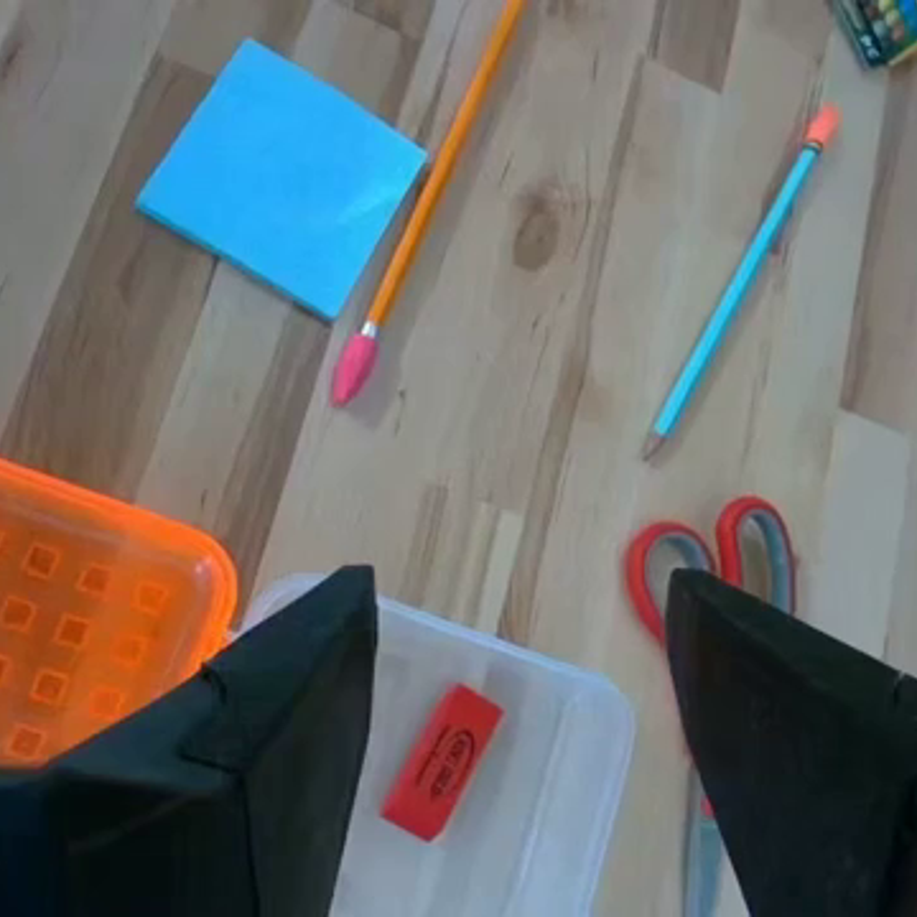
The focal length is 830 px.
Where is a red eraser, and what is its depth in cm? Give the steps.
Location: (441, 760)
Endpoints: (406, 828), (478, 693)
Size in the image = √((478 - 406)² + (828 - 693)²) = 153 px
Physical size ≈ 5.0 cm
Depth = focal length · physical size / size in the image = 830 · 5.0 / 153 = 27.1 cm
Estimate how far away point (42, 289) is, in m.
0.270
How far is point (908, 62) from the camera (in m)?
0.414
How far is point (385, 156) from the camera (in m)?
0.308
